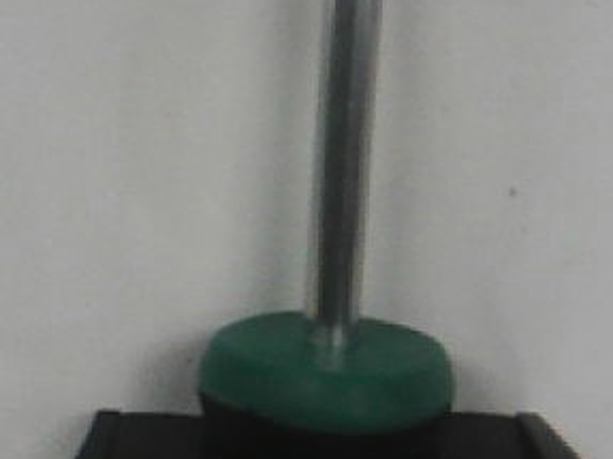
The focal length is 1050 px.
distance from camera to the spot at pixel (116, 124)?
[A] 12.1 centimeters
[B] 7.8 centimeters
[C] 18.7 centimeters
[A]
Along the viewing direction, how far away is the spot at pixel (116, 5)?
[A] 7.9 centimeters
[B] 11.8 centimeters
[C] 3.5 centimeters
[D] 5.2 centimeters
[B]
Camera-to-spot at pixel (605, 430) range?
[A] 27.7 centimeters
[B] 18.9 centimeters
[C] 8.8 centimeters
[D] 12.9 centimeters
[D]
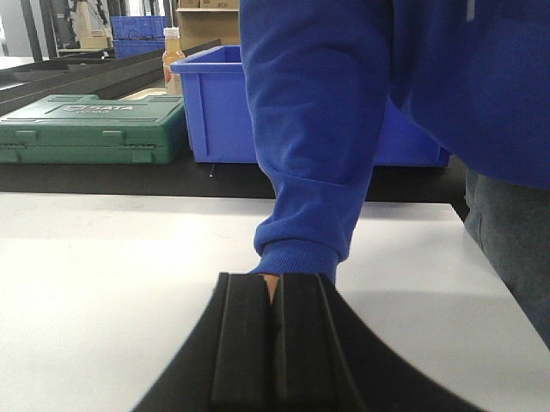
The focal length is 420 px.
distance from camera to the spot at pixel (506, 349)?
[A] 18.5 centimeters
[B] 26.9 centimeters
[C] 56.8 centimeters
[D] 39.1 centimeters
[D]
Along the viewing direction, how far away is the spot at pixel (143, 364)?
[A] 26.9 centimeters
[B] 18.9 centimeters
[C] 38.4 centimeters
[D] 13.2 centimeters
[C]
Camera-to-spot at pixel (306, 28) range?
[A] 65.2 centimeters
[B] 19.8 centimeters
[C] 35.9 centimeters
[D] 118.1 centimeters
[C]
